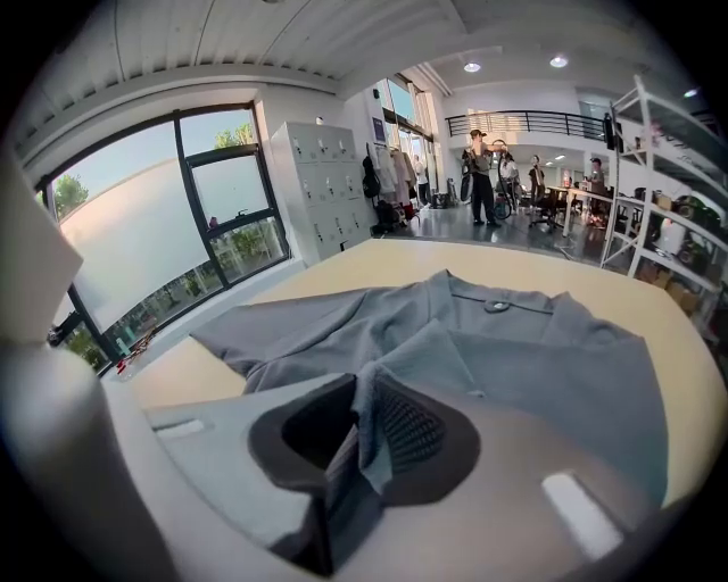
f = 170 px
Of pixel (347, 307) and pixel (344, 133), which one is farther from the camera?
Pixel (344, 133) is further.
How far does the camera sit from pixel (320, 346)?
0.2m from the camera.
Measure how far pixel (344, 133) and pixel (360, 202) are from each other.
They're about 0.9m apart.
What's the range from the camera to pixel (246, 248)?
1.8m, roughly.
